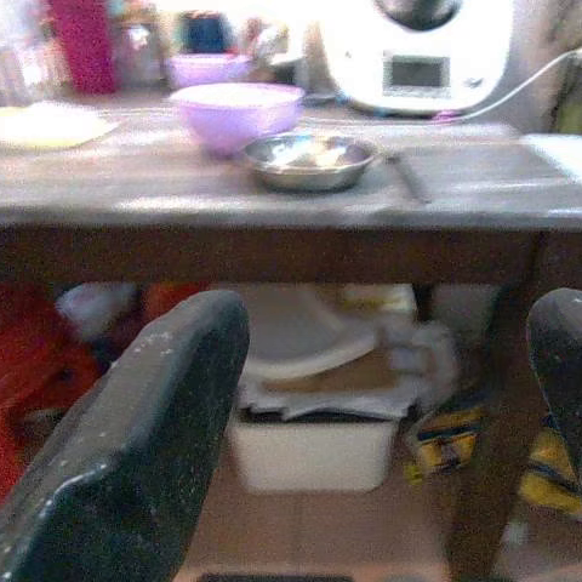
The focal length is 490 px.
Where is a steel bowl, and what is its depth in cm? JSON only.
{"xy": [318, 172], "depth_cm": 42.8}
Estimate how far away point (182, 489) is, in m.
0.070
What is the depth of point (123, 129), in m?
0.640
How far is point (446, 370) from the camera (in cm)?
91.0
